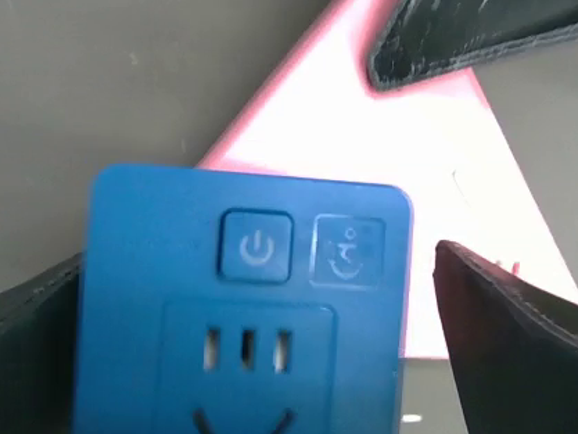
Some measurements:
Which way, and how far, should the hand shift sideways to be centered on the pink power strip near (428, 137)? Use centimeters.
It comes to 4.5 centimeters right.
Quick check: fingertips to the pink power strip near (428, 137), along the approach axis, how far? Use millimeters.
32 millimeters more.
